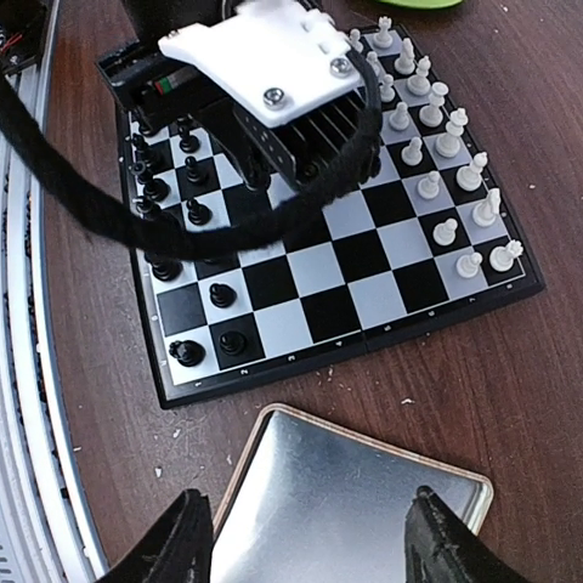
How far must I push the gripper forward so the fingertips line up with the board at (x=360, y=284)?
[A] 8.5 cm [B] 18.6 cm

B

left/right distance from the fingertips to the board at (x=360, y=284)
[A] left: 3.7 cm [B] right: 3.7 cm

B

